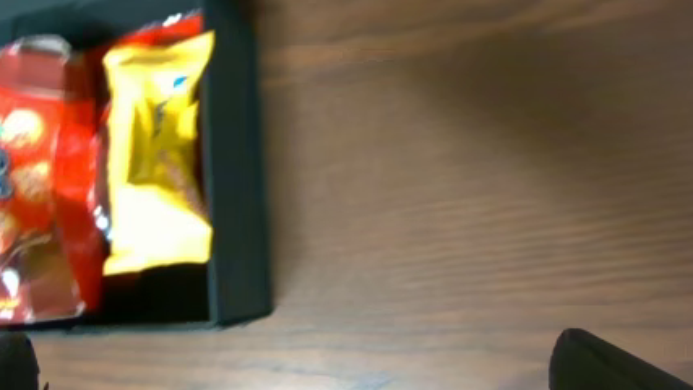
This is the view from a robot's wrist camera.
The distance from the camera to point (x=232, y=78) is 0.284 metres.
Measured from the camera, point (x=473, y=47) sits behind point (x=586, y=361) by 0.222 metres.
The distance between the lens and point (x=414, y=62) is 0.315 metres.
